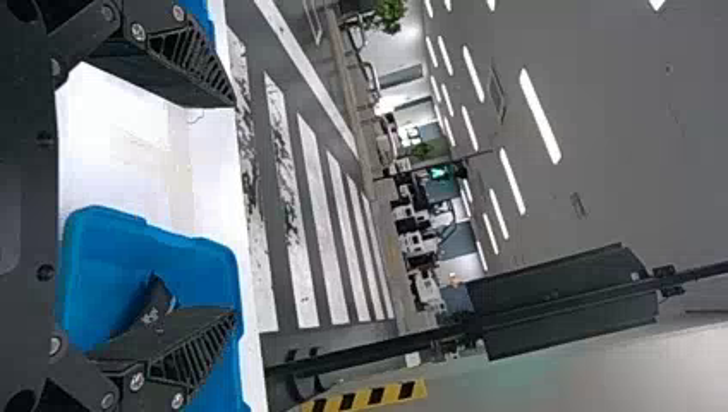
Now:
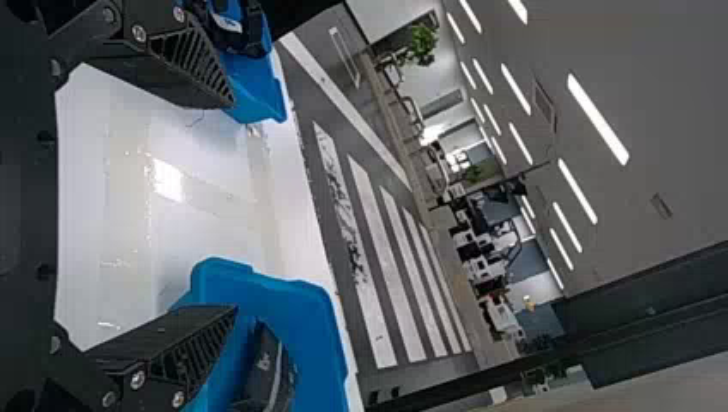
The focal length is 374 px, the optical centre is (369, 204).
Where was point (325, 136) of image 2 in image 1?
[275, 90]
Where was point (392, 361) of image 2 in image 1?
[314, 322]
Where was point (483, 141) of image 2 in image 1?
[436, 120]
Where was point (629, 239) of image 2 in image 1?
[548, 231]
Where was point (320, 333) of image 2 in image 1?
[219, 292]
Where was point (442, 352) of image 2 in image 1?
[365, 318]
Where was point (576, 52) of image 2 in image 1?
[532, 48]
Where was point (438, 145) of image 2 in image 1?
[392, 117]
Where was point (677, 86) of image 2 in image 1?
[610, 98]
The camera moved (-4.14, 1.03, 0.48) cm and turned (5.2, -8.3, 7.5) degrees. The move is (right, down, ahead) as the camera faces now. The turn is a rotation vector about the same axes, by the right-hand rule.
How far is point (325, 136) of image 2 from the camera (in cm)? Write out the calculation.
Same point in image 1: (275, 90)
Lens distortion: small
With the camera's turn undone = (275, 90) rotated by (-5.2, 8.3, -7.5) degrees = (321, 138)
Parallax in x = 321 - 325 = -4 px, too small to triangulate
Depth ~ 364.8 cm
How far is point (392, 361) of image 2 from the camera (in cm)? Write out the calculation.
Same point in image 1: (314, 322)
Lens distortion: small
With the camera's turn undone = (314, 322) rotated by (-5.2, 8.3, -7.5) degrees = (386, 362)
Parallax in x = 386 - 392 = -6 px, too small to triangulate
Depth ~ 286.6 cm
